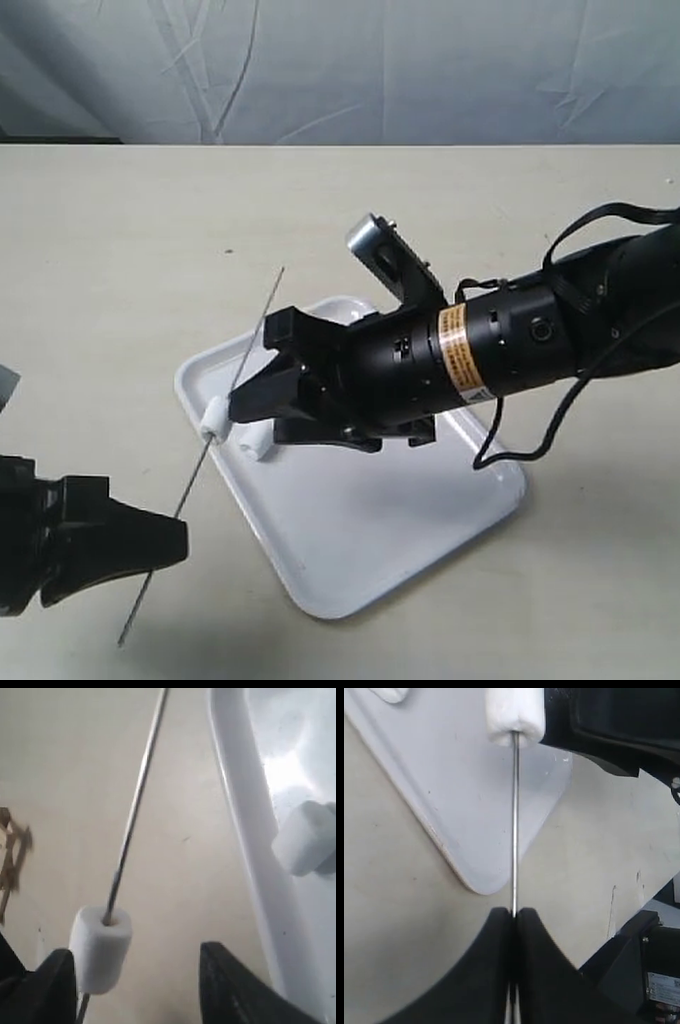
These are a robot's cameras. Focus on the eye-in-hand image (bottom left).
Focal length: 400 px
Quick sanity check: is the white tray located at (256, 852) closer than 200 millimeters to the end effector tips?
Yep.
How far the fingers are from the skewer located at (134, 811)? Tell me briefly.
From the fingertips, the distance to the skewer located at (134, 811) comes to 18.4 centimeters.
